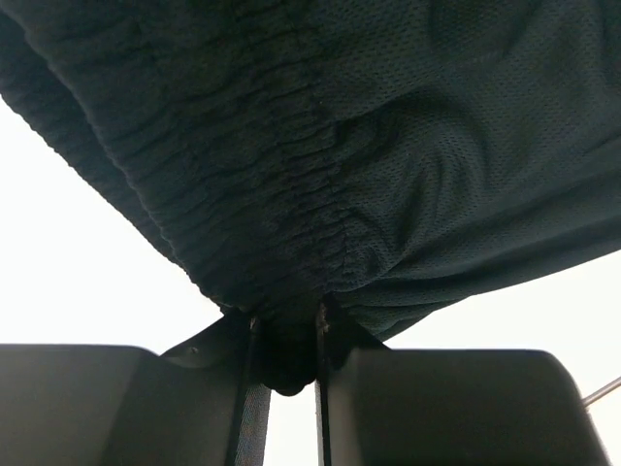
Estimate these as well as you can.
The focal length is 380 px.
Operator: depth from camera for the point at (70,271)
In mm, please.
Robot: It's 127 mm away.
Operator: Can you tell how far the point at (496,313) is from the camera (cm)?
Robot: The depth is 23.9 cm.
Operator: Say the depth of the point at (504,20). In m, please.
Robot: 0.121 m from the camera.
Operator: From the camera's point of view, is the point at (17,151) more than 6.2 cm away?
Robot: Yes
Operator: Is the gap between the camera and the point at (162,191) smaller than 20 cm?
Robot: Yes
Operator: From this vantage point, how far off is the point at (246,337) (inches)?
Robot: Close to 3.4 in.
